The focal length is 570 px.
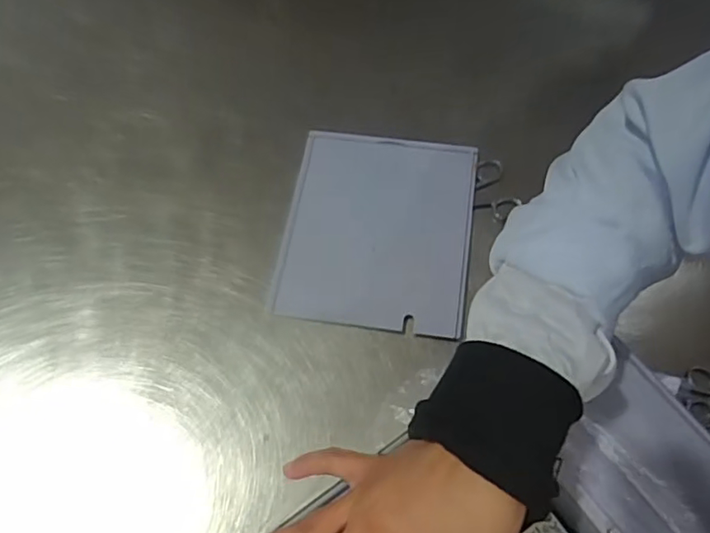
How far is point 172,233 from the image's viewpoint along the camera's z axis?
534 mm

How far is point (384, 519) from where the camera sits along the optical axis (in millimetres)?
261

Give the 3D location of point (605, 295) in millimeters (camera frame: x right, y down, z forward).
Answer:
(129, 15, 290)

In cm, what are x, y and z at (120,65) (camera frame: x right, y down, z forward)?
(-24.9, -21.2, 62.0)

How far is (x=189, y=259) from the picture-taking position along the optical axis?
0.525m

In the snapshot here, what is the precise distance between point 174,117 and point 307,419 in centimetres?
34.0

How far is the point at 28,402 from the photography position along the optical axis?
46.0 centimetres

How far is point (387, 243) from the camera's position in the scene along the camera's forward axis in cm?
52.3

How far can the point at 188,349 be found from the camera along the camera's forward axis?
48.9cm

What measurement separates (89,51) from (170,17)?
110 millimetres

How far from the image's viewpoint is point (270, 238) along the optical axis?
52.9 centimetres

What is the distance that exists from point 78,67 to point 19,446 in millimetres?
399

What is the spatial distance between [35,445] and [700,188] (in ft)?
1.605

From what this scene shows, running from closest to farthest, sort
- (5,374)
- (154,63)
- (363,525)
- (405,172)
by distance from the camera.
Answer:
(363,525)
(5,374)
(405,172)
(154,63)

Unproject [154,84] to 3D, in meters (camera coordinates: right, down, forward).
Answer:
(-0.210, -0.190, 0.611)

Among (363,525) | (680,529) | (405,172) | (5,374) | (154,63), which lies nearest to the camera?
(363,525)

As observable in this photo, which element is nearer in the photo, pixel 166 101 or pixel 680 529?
pixel 680 529

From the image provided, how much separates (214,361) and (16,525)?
0.608 feet

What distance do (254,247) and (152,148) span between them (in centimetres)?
15.6

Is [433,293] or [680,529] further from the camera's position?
[433,293]

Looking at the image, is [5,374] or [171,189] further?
[171,189]

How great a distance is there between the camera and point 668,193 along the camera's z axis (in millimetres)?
297

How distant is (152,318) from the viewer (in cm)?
50.0
